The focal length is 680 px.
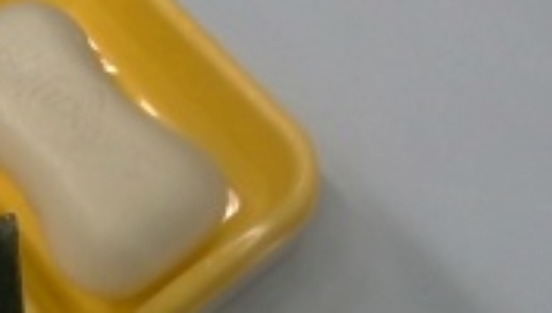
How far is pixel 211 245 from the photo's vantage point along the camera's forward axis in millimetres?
182

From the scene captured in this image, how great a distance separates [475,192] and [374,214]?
3.8 centimetres

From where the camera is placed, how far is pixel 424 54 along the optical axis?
10.45 inches

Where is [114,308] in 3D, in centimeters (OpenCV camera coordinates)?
(-4.3, 4.0, 17.5)

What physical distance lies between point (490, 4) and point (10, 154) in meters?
0.197

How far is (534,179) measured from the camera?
247 millimetres

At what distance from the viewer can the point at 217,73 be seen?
0.202 m

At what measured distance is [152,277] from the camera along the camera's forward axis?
17.0cm

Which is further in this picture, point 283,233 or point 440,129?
point 440,129

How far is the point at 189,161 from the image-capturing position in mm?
180

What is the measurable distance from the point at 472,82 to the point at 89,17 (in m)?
0.140

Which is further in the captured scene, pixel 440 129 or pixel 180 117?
pixel 440 129

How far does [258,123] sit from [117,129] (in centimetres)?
4.1

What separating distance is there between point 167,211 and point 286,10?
0.389 feet

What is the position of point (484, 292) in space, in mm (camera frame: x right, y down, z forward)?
(67, 44, 223)

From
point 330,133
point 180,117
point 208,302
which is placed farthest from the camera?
point 330,133

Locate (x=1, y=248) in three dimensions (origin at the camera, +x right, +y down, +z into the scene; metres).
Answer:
(-0.034, 0.012, 0.082)

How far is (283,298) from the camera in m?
0.209

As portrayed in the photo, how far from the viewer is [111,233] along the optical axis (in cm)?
16.7

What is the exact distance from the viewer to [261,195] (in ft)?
0.657

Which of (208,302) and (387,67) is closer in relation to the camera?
(208,302)

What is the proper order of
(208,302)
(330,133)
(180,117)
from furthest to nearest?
(330,133), (180,117), (208,302)

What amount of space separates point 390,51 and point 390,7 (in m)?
0.021
